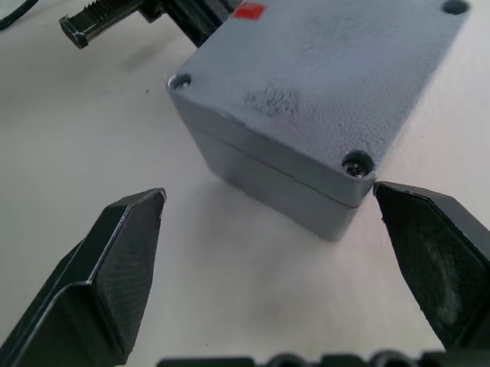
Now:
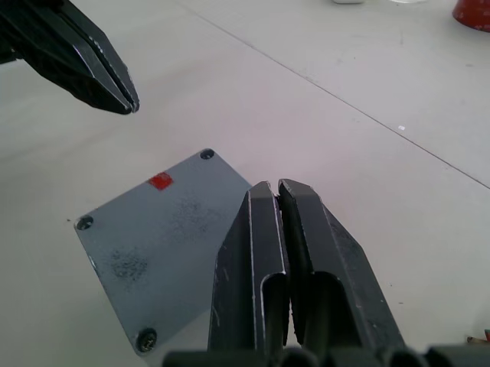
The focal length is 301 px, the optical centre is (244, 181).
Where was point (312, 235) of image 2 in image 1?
on the gripper
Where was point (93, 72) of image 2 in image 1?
out of view
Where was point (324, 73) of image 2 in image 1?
out of view
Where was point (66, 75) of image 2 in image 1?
moved
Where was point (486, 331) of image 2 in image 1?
out of view
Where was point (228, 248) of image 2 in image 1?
on the gripper
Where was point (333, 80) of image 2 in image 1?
out of view
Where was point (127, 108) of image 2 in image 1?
out of view
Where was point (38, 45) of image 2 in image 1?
moved
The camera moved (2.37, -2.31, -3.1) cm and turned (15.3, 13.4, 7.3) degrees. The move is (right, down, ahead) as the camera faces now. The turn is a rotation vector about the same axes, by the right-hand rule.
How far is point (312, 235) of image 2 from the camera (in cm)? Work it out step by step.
In image 1: it moves with the camera, so can't triangulate
Estimated depth: about 6.6 cm
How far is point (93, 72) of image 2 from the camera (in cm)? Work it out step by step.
In image 1: out of view, so can't triangulate
Estimated depth: about 12.2 cm
